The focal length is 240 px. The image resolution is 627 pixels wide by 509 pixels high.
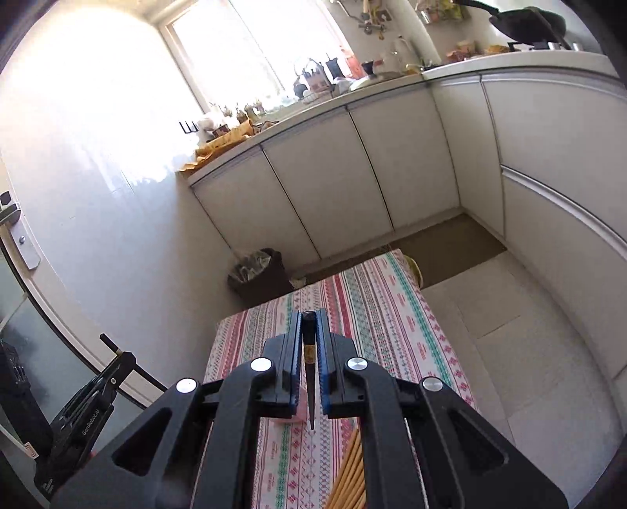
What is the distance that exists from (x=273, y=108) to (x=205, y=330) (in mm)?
1358

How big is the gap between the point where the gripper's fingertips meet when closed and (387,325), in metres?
0.405

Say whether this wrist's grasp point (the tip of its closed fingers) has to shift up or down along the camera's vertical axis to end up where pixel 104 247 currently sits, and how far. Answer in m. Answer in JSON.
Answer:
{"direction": "up", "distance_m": 0.070}

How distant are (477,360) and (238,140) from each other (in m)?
1.207

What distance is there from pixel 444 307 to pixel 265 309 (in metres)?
0.635

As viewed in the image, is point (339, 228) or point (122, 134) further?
point (339, 228)

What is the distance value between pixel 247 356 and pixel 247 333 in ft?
0.284

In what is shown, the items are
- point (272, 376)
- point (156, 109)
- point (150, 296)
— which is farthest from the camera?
point (156, 109)

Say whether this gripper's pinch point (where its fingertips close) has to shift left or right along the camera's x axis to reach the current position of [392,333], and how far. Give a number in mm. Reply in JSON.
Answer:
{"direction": "right", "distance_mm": 169}

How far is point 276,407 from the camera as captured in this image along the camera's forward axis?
0.067m

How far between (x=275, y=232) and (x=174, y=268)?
0.526 meters

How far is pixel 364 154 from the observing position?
3.127 ft

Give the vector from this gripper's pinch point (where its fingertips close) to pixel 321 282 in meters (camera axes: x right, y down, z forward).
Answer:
(0.033, 0.031, 0.570)

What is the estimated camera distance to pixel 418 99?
0.799 metres

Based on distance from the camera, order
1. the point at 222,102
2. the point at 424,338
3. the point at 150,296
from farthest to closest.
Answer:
the point at 222,102 > the point at 150,296 > the point at 424,338

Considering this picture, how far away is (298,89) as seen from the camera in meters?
1.244

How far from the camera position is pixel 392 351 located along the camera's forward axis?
430 mm

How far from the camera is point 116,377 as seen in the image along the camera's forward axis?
146mm

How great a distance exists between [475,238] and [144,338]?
1.362m

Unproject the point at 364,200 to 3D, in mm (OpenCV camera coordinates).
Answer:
(254, -270, 1070)

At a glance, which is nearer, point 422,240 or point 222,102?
point 422,240

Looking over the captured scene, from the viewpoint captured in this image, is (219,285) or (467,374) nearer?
(467,374)

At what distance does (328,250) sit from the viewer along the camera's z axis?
122.0 cm

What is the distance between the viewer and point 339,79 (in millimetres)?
1120

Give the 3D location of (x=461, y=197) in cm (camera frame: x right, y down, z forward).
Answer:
(77.3, -31.5, 102.7)

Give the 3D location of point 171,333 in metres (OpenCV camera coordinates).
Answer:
(-0.440, 0.238, 0.659)

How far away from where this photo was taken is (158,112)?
88.9 centimetres
